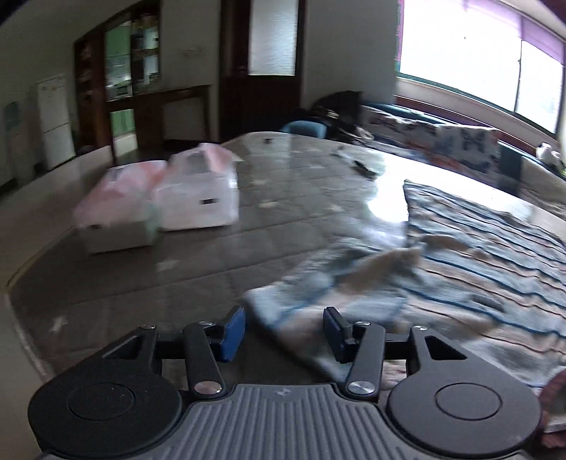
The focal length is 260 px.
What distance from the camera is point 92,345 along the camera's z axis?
0.490ft

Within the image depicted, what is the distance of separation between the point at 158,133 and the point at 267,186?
3.00 meters

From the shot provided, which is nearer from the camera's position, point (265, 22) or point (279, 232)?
point (279, 232)

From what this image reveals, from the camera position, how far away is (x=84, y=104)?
288.1 cm

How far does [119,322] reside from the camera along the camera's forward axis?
6.73 inches

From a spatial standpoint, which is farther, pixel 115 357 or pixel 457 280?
pixel 457 280

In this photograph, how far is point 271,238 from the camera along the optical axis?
10.58 inches

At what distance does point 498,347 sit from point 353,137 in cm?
151.6

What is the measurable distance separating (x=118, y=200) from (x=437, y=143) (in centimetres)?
196.8

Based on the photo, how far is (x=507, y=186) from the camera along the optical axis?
4.824 feet

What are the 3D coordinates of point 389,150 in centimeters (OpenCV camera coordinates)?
(69.0, -65.0, 157.1)

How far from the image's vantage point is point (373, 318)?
17.7 cm

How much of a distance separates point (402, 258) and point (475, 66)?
3.03 metres

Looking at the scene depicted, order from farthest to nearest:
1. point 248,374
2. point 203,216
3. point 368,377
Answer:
point 203,216 > point 248,374 > point 368,377

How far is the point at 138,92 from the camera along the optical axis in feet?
6.94

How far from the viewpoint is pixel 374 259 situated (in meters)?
0.23

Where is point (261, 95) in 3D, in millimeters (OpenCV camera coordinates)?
(-239, -1492, 2254)

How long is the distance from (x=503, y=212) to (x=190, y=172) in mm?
519

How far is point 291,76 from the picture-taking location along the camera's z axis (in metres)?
2.03

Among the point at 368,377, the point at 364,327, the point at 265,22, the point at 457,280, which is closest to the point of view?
the point at 368,377

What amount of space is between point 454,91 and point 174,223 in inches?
116.96

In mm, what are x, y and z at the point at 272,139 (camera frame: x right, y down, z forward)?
(-31, -266, 602)

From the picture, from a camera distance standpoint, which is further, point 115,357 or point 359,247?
point 359,247
